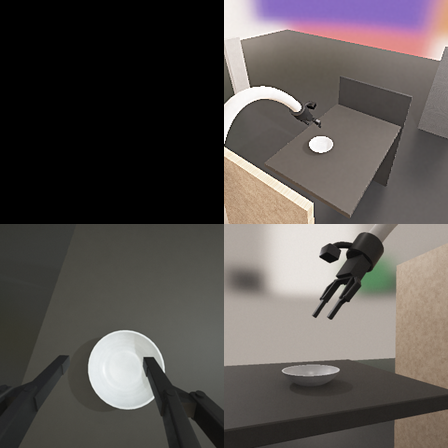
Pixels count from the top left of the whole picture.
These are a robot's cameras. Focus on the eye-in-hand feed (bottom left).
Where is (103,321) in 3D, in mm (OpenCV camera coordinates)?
(-19, -31, 297)

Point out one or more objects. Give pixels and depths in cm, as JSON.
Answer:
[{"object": "bowl", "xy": [123, 369], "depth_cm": 26.7}]

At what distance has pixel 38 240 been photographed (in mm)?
1212

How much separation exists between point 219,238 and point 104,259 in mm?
334

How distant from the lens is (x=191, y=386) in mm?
270

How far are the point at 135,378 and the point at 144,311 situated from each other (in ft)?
0.473

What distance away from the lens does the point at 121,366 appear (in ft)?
0.880

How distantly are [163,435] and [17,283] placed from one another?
4.277ft

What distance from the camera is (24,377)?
25.5 centimetres

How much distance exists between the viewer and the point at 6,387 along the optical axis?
0.254 feet

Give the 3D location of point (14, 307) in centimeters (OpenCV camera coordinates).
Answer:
(-70.9, -20.5, 101.7)

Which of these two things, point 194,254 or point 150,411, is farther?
point 194,254

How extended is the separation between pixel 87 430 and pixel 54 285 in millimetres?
1098

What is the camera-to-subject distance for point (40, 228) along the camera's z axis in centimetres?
125.3

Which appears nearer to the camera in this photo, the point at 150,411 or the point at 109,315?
the point at 150,411

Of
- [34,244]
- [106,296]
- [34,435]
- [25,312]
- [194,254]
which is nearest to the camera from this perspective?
[34,435]

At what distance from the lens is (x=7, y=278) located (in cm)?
108.2

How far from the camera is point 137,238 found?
37.2 centimetres
